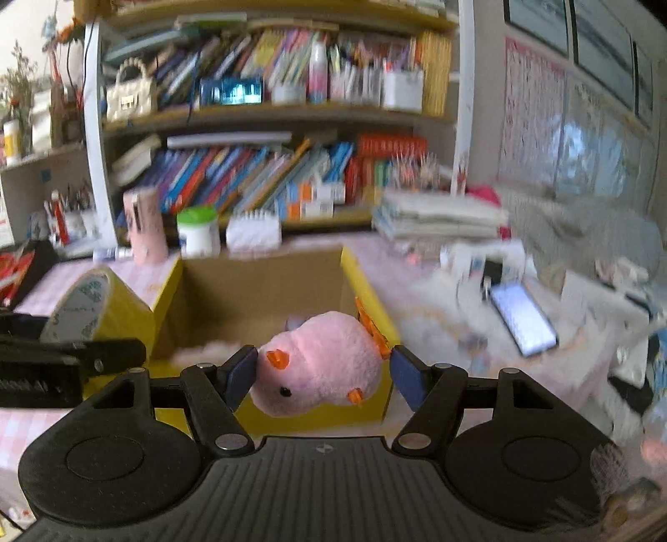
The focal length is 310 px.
distance from pixel (x=291, y=68) to pixel (x=220, y=134), in meters? No need to be exact. About 0.24m
Depth reading at pixel (x=220, y=134), in meters? No need to be exact. About 0.67m
Is it the case that pixel (x=200, y=170) is closer to the camera than pixel (x=483, y=36)? Reply YES or NO. YES
What distance separates pixel (x=375, y=500) from the camera, in meters? No need to be exact. About 0.04m
need distance pixel (x=441, y=97) to pixel (x=375, y=500)
In meters, please. No need to be exact. About 0.93m
Which object has the greater depth, pixel (x=270, y=263) or pixel (x=441, y=97)? Pixel (x=441, y=97)
Looking at this photo, what's the depth of pixel (x=291, y=68), in meters? No need to be exact. About 0.64m
How far does pixel (x=200, y=170) sit from pixel (x=483, y=36), in meters? No need to be exact. About 1.19m
